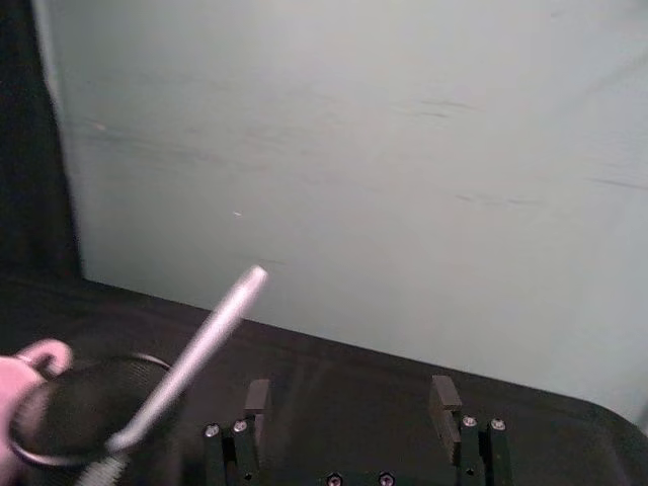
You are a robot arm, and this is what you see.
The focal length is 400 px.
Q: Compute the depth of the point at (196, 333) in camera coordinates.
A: 18.6 in
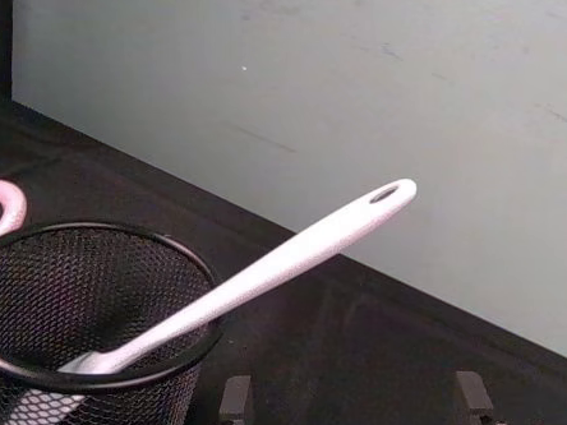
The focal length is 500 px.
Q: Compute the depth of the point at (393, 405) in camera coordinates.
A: 12.4 in
